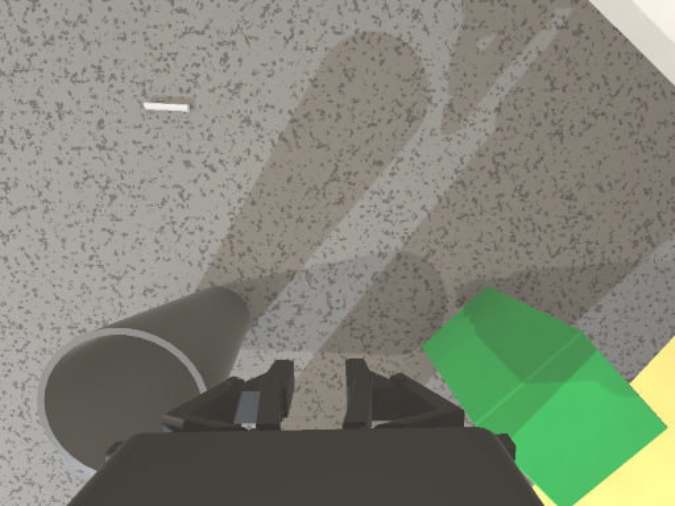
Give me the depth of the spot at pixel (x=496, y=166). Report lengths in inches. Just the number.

9.0

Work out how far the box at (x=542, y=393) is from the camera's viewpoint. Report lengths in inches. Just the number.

6.1

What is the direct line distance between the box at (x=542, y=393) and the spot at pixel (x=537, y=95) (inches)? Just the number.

8.0

